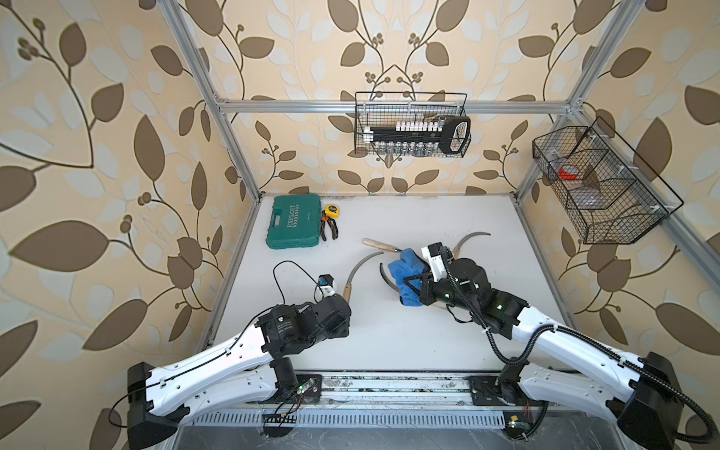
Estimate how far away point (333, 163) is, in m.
1.138
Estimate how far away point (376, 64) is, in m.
0.846
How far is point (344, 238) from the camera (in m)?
1.087
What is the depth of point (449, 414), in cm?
72.0
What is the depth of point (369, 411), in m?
0.725
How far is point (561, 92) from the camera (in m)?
0.909
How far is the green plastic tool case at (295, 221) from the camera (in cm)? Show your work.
True size ≈ 21.2 cm
Edge pixels: (269, 221), (321, 221)
Apparent size = 321 − 269 = 52 px
Focal length ≈ 280 px
Distance from the camera = focal length × true size / apparent size = 280 × 21.2 / 52 = 114.2 cm
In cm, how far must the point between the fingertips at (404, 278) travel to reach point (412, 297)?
5.5
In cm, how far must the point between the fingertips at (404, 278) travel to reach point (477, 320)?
23.8
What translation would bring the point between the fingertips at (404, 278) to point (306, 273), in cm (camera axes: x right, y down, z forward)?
-24.4, -3.1, -9.9
